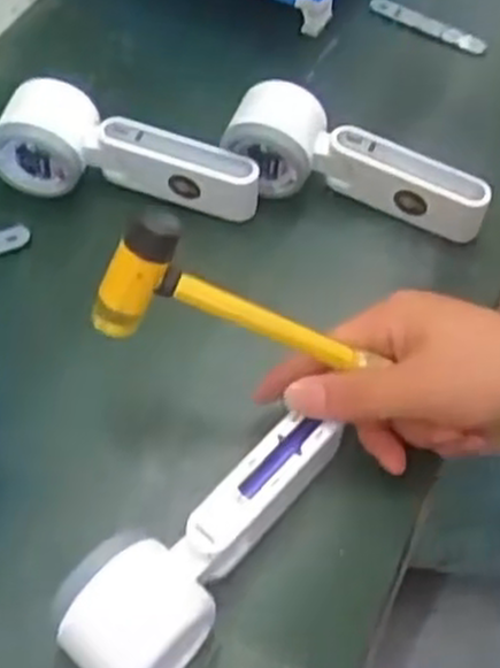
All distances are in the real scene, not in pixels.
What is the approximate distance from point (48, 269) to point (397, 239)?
0.700ft

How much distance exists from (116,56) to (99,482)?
1.115 ft

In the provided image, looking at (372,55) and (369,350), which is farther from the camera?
(372,55)

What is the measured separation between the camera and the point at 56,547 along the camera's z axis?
0.465m

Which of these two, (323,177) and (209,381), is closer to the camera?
(209,381)

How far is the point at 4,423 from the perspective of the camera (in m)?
0.494

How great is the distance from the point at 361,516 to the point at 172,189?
0.231 meters

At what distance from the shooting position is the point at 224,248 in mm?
561

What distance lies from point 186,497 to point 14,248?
19.4cm

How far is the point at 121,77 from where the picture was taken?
66.7 centimetres

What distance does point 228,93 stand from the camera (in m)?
0.664

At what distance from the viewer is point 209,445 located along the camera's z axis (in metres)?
0.496

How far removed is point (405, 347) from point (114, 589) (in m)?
0.173

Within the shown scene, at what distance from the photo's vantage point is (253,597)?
1.495 ft

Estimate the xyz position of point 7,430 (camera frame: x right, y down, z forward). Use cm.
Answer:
(-12.8, 5.0, 49.3)

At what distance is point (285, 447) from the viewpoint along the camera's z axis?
0.446 m

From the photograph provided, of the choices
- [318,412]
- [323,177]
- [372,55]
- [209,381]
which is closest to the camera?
[318,412]

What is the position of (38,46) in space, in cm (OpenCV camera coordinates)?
(-15.6, -21.2, 65.7)

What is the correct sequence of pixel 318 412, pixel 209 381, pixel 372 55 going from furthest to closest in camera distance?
pixel 372 55, pixel 209 381, pixel 318 412

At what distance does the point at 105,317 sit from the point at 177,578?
0.123 metres

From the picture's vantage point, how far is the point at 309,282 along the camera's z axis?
55.5cm

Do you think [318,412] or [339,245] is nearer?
[318,412]

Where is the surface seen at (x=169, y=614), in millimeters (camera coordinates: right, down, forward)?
(-34, 120, 406)
